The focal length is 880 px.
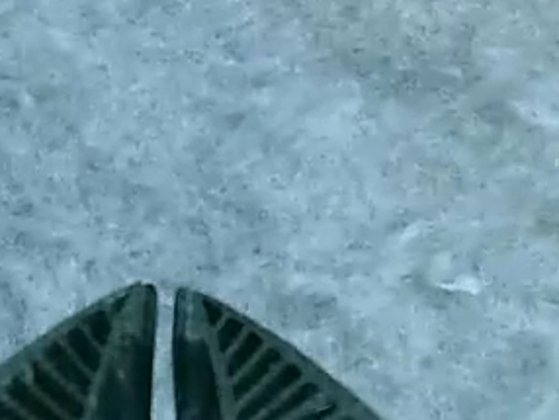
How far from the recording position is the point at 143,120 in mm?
211

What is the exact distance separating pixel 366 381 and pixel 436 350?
0.02 metres

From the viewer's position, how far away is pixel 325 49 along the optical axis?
223 millimetres

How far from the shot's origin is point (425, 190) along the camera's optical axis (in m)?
0.21

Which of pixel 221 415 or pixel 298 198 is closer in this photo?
pixel 221 415

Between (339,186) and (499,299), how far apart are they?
44mm

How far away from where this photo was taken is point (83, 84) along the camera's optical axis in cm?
21.2

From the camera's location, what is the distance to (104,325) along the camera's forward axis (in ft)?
0.39

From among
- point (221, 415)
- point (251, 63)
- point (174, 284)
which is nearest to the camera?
point (221, 415)

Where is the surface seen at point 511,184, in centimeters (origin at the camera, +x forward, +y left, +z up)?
(21.5, -5.5, 0.6)

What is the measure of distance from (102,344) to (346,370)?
9.1 centimetres

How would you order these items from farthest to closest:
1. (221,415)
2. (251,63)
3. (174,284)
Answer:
(251,63), (174,284), (221,415)

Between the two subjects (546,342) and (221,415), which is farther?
(546,342)

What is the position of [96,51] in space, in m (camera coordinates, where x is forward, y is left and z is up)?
(0.216, 0.046, 0.040)

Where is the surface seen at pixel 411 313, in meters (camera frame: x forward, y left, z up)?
(0.201, -0.029, -0.023)

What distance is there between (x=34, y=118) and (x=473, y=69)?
110mm

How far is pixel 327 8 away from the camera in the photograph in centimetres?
22.7

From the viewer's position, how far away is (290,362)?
0.11 metres

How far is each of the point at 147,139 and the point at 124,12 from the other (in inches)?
1.45

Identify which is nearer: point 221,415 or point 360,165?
point 221,415

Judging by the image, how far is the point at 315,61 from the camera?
0.22 m

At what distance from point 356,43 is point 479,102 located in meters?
0.03

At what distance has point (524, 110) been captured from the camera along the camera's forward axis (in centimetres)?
22.2
